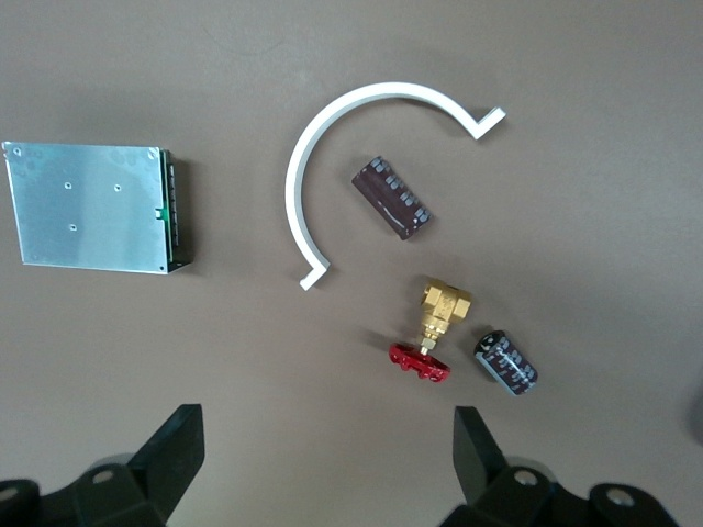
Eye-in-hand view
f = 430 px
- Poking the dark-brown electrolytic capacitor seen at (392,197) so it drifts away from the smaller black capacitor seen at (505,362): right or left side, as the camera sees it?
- Right.
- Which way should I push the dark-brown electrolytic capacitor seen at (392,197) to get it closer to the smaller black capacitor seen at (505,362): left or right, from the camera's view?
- Right.
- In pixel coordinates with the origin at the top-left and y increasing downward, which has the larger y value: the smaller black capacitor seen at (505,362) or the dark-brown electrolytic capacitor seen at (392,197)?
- The smaller black capacitor.
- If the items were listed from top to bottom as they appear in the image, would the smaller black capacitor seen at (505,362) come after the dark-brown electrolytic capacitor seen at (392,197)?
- Yes.
